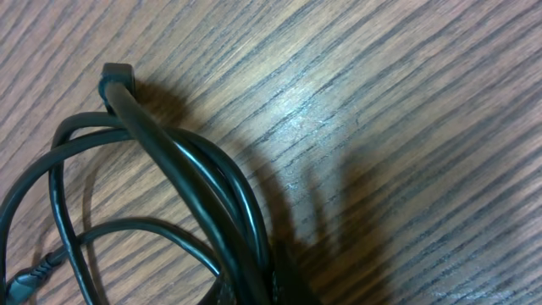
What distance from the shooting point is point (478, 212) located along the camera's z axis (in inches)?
3.22

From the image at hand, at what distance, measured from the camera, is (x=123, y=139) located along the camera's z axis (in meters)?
0.10

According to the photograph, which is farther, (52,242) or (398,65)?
(52,242)

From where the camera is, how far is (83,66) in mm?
120

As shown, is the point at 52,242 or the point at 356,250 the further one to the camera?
the point at 52,242

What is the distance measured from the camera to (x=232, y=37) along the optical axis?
0.337 feet

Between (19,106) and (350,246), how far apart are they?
6.29 inches

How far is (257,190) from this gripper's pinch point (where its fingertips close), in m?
0.02

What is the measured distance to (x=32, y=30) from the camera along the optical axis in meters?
0.13

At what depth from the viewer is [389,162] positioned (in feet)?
0.29

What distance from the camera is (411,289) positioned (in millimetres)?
86

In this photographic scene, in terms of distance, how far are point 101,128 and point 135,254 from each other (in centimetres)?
5.5

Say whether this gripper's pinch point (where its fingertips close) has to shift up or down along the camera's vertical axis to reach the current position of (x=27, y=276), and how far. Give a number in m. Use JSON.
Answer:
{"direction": "down", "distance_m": 0.021}

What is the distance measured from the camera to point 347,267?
0.09 metres

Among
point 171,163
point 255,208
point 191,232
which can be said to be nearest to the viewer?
point 171,163

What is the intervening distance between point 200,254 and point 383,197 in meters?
0.07

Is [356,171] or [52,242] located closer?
[356,171]

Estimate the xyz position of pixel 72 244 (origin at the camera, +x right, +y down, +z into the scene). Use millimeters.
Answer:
(-83, 39, 115)

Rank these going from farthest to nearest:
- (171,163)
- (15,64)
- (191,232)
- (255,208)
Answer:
(15,64)
(191,232)
(255,208)
(171,163)

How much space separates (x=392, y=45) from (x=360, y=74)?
0.53 inches

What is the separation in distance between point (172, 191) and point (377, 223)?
0.08 m

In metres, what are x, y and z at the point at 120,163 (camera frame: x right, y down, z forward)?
(-0.062, 0.005, 0.115)

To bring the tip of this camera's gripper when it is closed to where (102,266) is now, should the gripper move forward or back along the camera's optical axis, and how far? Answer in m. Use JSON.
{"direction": "forward", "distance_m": 0.021}

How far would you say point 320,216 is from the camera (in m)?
0.09

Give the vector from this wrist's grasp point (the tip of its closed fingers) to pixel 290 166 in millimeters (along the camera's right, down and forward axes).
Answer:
(8, -29, 2)

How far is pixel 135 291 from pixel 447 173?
0.12 metres

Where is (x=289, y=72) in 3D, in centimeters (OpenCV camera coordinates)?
(0.7, -2.8, 9.7)
